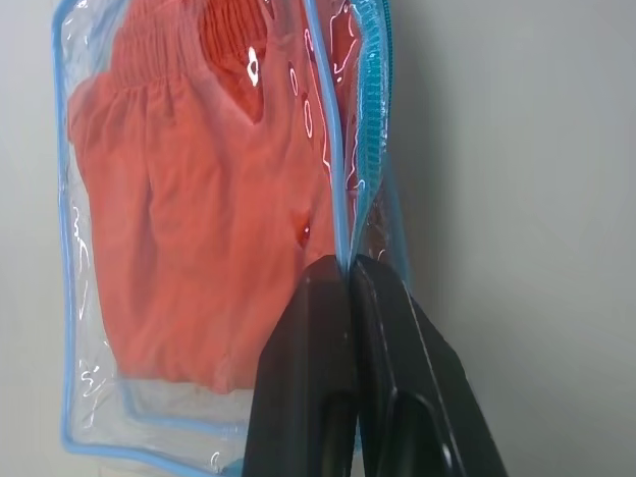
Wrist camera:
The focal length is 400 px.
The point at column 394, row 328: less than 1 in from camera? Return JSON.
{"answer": false}
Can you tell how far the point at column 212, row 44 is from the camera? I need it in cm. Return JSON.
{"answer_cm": 14.6}
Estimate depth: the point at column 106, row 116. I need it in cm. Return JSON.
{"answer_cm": 17.4}
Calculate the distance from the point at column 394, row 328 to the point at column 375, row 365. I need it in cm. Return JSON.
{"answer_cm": 0.7}
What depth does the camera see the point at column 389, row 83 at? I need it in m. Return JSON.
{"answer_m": 0.090}
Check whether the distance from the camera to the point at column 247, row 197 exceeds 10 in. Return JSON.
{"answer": false}
